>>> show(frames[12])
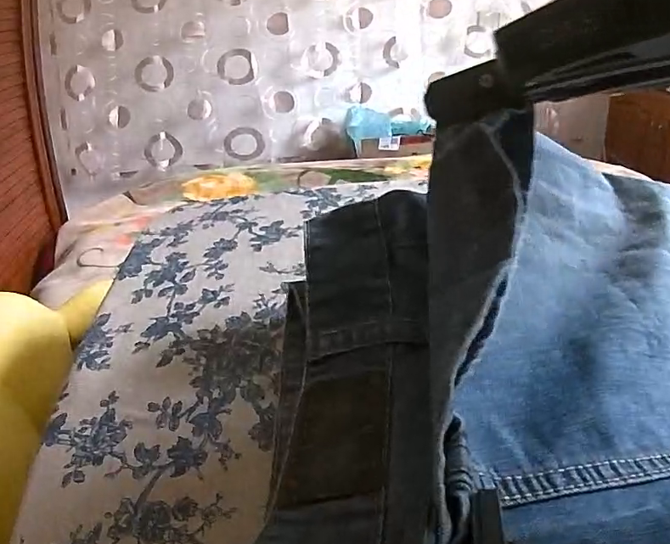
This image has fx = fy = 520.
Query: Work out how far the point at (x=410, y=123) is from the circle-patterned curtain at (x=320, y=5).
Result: 60.4 centimeters.
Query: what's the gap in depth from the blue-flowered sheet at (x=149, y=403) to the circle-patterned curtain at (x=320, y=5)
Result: 160.5 centimeters.
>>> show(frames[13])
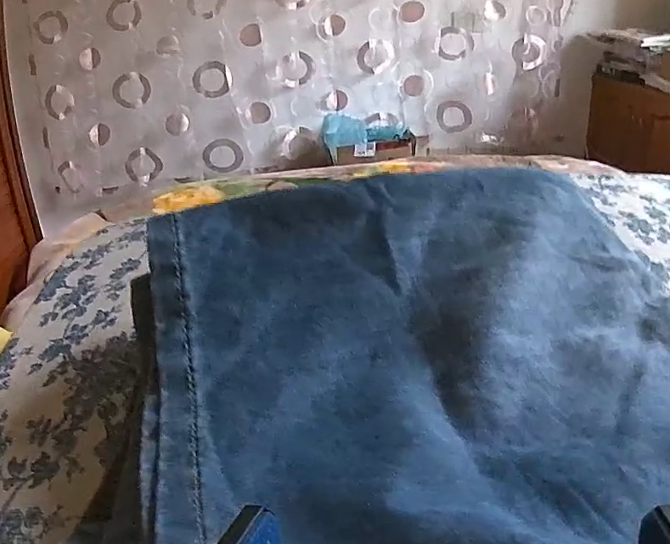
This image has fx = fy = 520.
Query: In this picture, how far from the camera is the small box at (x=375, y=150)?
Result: 192.5 centimeters.
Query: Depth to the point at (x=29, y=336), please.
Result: 32.4 centimeters.
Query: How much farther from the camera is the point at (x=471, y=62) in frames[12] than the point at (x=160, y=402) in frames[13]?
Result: 181.4 centimeters.
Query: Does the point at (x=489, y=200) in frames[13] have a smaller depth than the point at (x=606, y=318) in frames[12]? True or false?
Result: False.
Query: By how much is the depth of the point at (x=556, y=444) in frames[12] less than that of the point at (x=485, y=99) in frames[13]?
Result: 188.4 centimeters.
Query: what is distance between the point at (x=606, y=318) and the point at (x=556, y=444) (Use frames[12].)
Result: 7.5 centimeters.
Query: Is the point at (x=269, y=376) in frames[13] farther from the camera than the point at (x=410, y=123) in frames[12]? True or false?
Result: False.
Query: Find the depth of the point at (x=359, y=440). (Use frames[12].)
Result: 18.8 centimeters.
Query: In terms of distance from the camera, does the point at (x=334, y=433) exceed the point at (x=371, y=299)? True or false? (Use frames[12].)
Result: False.
